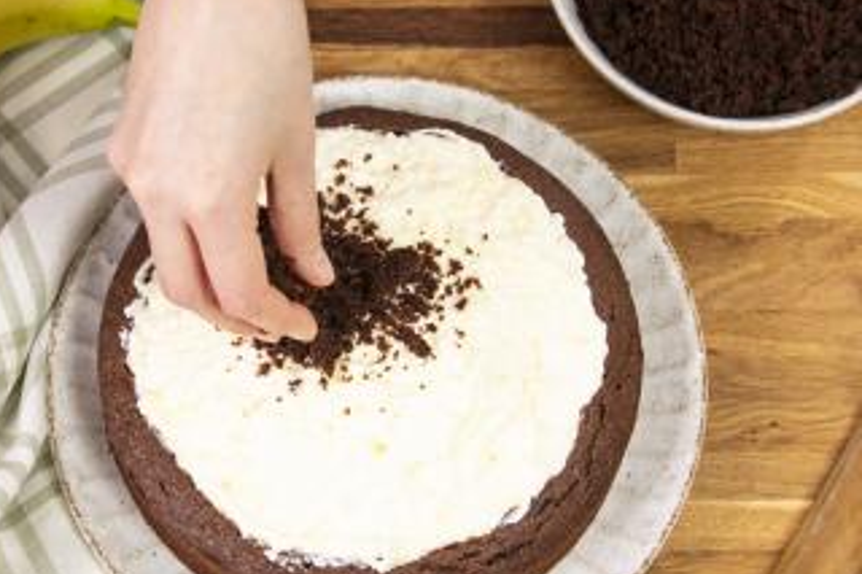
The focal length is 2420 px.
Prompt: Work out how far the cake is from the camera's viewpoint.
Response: 1081 millimeters.

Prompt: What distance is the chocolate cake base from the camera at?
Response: 1083 millimeters.

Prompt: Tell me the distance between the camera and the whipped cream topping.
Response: 1080 millimeters.

